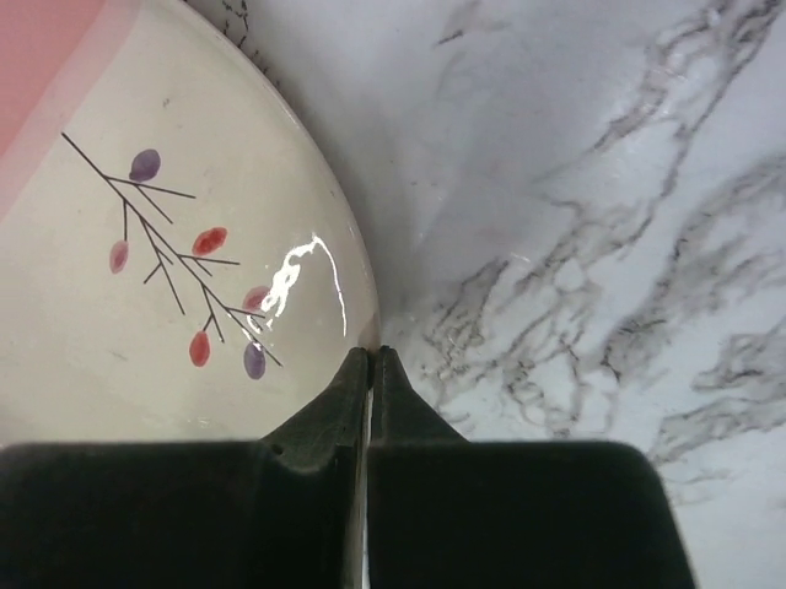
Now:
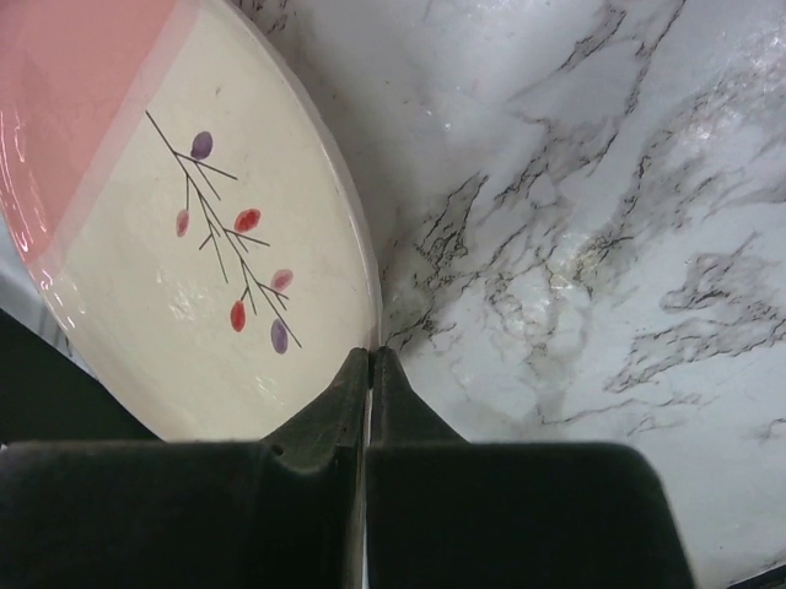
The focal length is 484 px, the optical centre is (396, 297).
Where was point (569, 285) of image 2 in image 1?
[595, 370]
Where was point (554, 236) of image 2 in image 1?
[581, 321]
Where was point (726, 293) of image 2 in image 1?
[759, 372]
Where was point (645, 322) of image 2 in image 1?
[674, 403]
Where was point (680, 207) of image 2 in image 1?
[716, 290]
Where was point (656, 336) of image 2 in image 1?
[686, 416]
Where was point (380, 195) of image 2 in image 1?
[382, 283]
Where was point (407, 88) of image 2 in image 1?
[415, 168]
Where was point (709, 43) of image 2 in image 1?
[752, 125]
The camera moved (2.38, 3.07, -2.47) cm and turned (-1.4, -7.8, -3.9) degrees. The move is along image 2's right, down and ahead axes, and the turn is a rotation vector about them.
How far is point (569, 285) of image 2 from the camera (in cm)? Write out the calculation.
In image 1: (595, 370)
Lens distortion: small
Corrected for the turn = (595, 370) rotated by (1.4, 7.8, 3.9) degrees = (671, 379)
Shift in x = 671 - 569 = 102 px
Pixels from centre = 671 - 396 = 275 px
Depth = (focal length * move right - pixels from centre * move ahead) / shift = (484 * 2.38 - 275 * (-2.47)) / 102 = (1151.92 - (-679.25)) / 102 = 1831.17 / 102 = 18.0 cm
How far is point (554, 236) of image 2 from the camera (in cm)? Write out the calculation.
In image 1: (581, 321)
Lens distortion: small
Corrected for the turn = (581, 321) rotated by (1.4, 7.8, 3.9) degrees = (659, 326)
Shift in x = 659 - 554 = 105 px
Pixels from centre = 659 - 396 = 263 px
Depth = (focal length * move right - pixels from centre * move ahead) / shift = (484 * 2.38 - 263 * (-2.47)) / 105 = (1151.92 - (-649.61)) / 105 = 1801.53 / 105 = 17.2 cm
